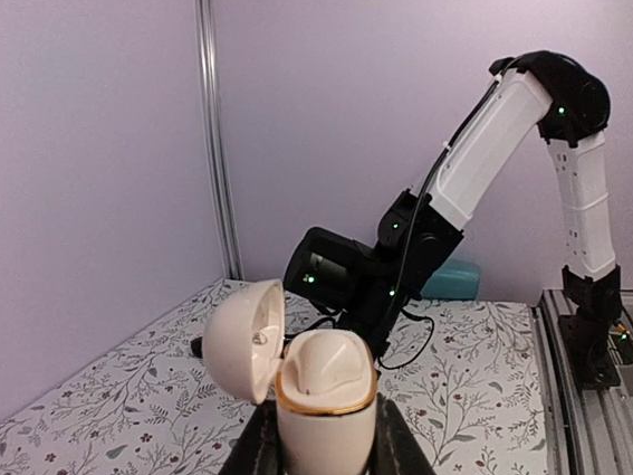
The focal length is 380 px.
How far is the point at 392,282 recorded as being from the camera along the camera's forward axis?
36.6 cm

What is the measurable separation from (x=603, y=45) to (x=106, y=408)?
102.5 cm

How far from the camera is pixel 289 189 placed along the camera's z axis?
2.771 feet

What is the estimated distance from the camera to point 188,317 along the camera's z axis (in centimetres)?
73.7

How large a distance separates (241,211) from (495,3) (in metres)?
0.723

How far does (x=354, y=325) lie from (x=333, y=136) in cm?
49.0

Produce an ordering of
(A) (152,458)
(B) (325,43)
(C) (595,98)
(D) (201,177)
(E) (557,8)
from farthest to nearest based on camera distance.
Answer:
(D) (201,177) → (B) (325,43) → (E) (557,8) → (A) (152,458) → (C) (595,98)

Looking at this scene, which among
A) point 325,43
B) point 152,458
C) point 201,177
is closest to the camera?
point 152,458

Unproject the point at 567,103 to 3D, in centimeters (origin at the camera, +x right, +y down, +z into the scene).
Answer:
(25.5, -13.4, 31.2)

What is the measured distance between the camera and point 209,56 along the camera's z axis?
0.807m

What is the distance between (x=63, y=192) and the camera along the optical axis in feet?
1.736

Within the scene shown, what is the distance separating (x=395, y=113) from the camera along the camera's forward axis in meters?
0.701

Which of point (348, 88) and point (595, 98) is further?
point (348, 88)

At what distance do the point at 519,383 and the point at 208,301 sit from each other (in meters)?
0.631

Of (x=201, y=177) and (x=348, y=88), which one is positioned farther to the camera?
(x=201, y=177)

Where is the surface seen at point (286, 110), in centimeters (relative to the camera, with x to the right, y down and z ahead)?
(-6.6, -27.4, 79.0)

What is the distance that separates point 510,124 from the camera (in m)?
0.332

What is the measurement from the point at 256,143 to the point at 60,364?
24.13 inches

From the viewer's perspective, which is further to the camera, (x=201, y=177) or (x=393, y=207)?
(x=201, y=177)

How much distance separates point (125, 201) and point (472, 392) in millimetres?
661

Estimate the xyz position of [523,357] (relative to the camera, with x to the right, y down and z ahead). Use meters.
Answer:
(0.310, 0.183, 0.499)

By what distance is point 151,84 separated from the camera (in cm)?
67.9

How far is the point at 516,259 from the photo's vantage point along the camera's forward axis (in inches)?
27.13
